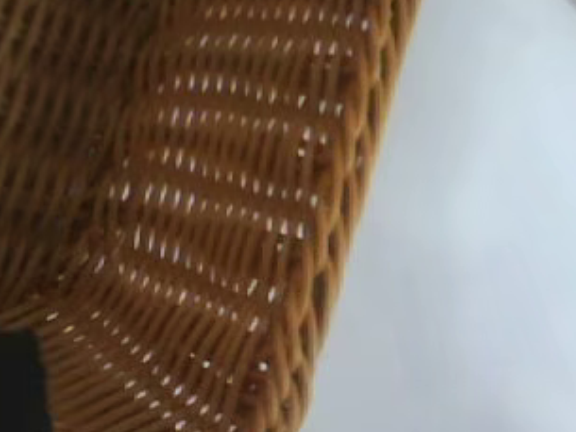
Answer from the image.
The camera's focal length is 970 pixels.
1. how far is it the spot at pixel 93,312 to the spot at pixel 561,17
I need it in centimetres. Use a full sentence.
The straight-line distance between the spot at pixel 93,312 and the spot at pixel 561,17 is 25.2 centimeters.
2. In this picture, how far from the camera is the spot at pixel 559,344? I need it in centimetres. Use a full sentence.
The z-distance from the camera to the spot at pixel 559,344 is 43.7 centimeters.
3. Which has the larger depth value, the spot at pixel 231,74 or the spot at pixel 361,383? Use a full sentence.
Measured from the camera, the farther of the spot at pixel 231,74 and the spot at pixel 361,383 is the spot at pixel 361,383.
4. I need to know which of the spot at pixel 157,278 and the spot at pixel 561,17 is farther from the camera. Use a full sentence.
Of the spot at pixel 157,278 and the spot at pixel 561,17, the more remote from the camera is the spot at pixel 561,17.
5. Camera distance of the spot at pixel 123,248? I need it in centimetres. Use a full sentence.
The spot at pixel 123,248 is at a depth of 27.8 centimeters.
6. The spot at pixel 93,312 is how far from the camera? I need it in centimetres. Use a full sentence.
The spot at pixel 93,312 has a depth from the camera of 26.9 centimeters.
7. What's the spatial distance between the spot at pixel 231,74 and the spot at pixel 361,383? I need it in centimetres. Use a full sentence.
A straight line from the spot at pixel 231,74 to the spot at pixel 361,383 would be 15.0 centimeters long.
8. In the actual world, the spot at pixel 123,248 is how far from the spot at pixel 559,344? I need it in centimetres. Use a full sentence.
The 3D distance between the spot at pixel 123,248 and the spot at pixel 559,344 comes to 23.7 centimeters.
